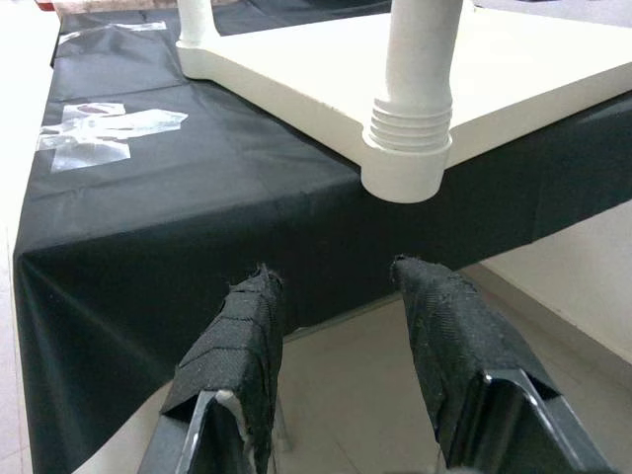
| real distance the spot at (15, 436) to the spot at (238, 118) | 32 inches. |
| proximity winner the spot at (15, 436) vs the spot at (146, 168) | The spot at (146, 168). |
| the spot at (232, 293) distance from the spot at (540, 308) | 41 inches. |
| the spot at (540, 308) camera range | 38 inches. |
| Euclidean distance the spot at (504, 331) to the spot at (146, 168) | 13 inches. |
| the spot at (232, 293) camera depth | 4 inches. |
